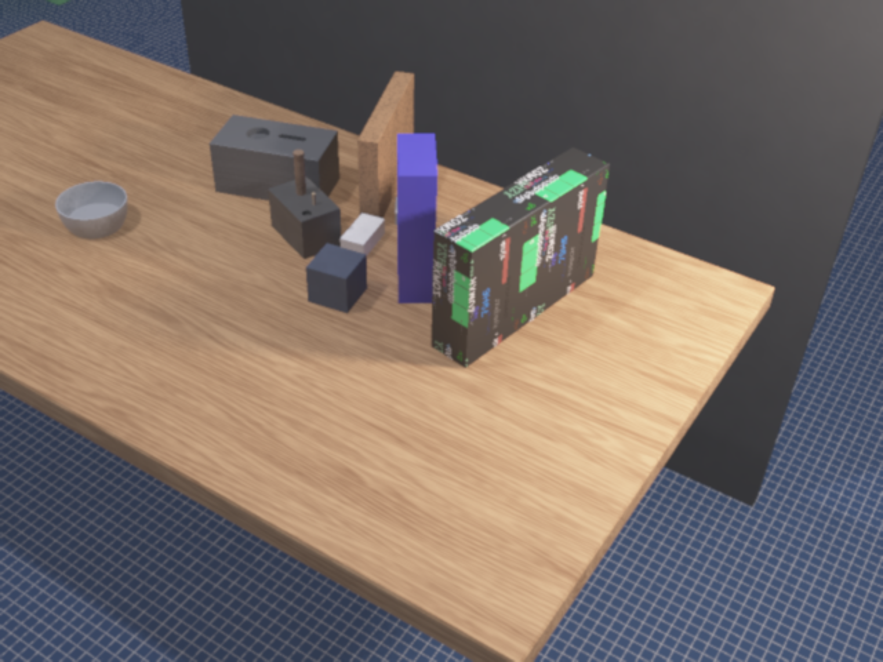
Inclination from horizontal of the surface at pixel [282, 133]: 3 deg
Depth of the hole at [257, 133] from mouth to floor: 0.8 centimeters
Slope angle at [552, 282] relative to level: 90 deg
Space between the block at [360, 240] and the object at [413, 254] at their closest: 3.3 centimeters
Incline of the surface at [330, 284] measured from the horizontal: 90 deg
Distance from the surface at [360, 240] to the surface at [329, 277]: 10.1 centimeters
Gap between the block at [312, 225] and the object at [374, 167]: 3.8 centimeters
